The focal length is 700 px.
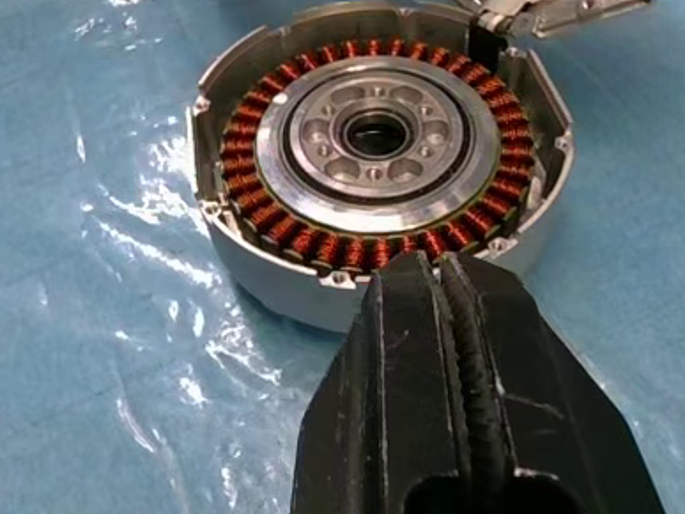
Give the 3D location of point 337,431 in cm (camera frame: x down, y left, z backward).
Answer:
(1.7, 0.1, -6.8)

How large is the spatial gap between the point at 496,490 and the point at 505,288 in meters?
0.028

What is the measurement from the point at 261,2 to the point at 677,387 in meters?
0.183

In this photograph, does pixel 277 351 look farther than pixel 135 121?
No

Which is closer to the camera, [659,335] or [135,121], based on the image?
[659,335]

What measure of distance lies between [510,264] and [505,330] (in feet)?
0.271

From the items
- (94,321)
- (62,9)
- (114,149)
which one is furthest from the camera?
(62,9)

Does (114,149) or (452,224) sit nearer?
(452,224)

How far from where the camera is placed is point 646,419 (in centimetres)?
15.8

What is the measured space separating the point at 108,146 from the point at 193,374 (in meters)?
0.084

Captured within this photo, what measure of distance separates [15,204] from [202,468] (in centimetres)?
9.9

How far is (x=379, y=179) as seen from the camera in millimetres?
168

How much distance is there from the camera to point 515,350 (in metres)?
0.075

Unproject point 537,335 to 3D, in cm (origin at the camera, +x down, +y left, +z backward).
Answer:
(0.9, -2.1, -7.8)

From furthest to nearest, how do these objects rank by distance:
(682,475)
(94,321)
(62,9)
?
(62,9) > (94,321) > (682,475)

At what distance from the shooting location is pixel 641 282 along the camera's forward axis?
17.7cm

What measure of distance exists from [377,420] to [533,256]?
0.106 m

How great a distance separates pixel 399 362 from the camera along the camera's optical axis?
0.238 feet

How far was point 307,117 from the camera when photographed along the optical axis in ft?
0.591

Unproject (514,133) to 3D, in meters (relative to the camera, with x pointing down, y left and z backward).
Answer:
(-0.030, -0.042, -0.173)

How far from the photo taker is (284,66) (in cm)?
19.2

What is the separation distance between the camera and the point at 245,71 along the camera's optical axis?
0.189m

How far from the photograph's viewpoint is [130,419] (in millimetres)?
162
